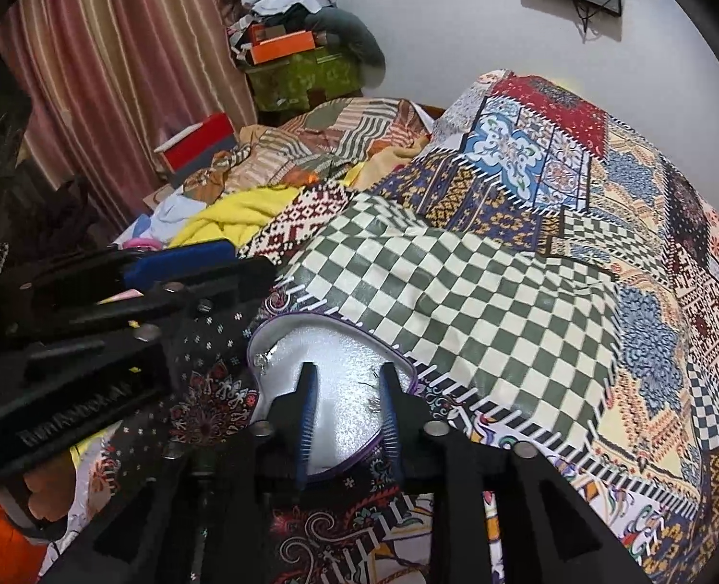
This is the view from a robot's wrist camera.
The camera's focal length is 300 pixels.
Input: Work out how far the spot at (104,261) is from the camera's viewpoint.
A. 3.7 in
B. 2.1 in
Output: A
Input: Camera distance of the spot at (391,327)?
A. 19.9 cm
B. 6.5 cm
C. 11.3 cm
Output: A
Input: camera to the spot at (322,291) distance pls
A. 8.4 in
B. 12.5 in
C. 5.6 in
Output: A
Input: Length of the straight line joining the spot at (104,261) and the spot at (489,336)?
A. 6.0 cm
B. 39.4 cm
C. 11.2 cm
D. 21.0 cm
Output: D
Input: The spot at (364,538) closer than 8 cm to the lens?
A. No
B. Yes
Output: A
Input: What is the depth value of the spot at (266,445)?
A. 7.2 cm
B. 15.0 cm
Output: A
